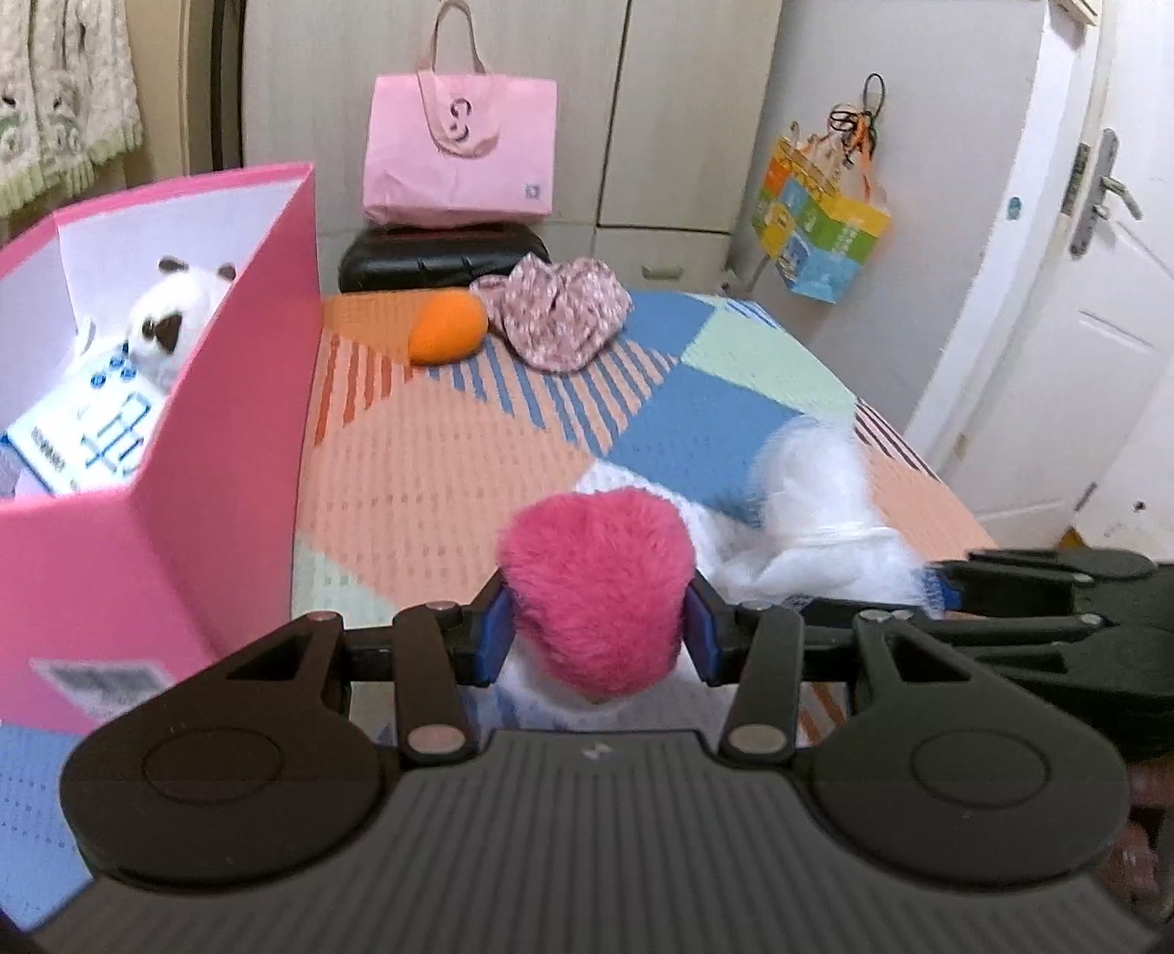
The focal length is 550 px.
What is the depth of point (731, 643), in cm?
10.5
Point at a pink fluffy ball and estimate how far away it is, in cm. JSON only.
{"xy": [596, 571], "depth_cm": 13.3}
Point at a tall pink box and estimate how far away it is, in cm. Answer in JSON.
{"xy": [136, 571], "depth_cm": 7.6}
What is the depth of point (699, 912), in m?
0.034
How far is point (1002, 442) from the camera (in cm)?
80.9
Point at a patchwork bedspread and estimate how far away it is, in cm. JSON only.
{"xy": [417, 461], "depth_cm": 24.9}
